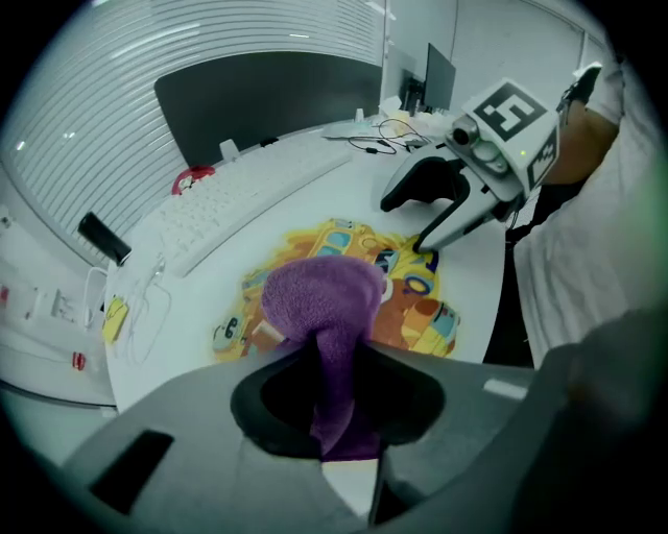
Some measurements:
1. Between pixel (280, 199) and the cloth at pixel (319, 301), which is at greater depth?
pixel (280, 199)
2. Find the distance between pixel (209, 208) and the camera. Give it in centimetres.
about 16.6 cm
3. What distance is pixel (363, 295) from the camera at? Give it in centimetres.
about 10.5 cm
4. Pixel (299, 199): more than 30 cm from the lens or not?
no
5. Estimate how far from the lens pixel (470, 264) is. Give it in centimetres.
about 15.7 cm
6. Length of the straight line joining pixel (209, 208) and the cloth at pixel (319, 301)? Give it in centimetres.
about 19.4 cm
